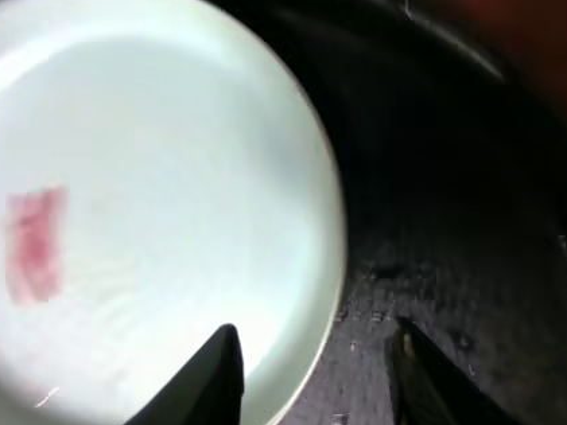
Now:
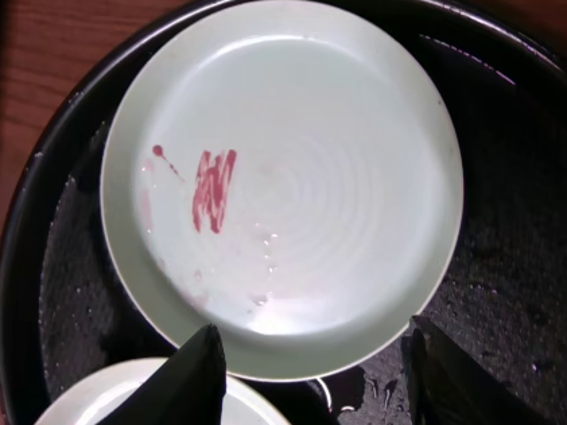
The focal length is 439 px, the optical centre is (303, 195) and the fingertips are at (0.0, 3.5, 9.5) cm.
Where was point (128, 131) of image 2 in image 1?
out of view
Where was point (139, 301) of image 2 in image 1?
out of view
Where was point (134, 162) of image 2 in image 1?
out of view
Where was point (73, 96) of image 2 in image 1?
out of view
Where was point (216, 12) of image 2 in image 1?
[2, 1]
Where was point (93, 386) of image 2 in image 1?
out of view
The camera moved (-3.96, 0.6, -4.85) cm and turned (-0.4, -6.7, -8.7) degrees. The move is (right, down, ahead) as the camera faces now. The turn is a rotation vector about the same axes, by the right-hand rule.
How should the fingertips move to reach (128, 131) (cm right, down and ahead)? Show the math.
In image 1: out of view, so can't triangulate
Depth by eye ~ 23.1 cm
Right of the camera = (x - centre x) * depth / focal length = (128 - 303) * 23.1 / 439 = -9.2 cm
Down from the camera = (y - centre y) * depth / focal length = (131 - 195) * 23.1 / 439 = -3.4 cm
From the fingertips = (right, down, depth) - fingertips = (-9.2, -3.4, 23.1) - (0.0, 3.5, 9.5) = (-9.2, -6.9, 13.6) cm
If I closed now, would that point be between the fingertips? no
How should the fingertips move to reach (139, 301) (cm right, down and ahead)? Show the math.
In image 1: out of view, so can't triangulate
Depth by eye ~ 22.8 cm
Right of the camera = (x - centre x) * depth / focal length = (139 - 303) * 22.8 / 439 = -8.5 cm
Down from the camera = (y - centre y) * depth / focal length = (301 - 195) * 22.8 / 439 = 5.5 cm
From the fingertips = (right, down, depth) - fingertips = (-8.5, 5.5, 22.8) - (0.0, 3.5, 9.5) = (-8.5, 2.0, 13.3) cm
If I closed now, would that point be between the fingertips? no
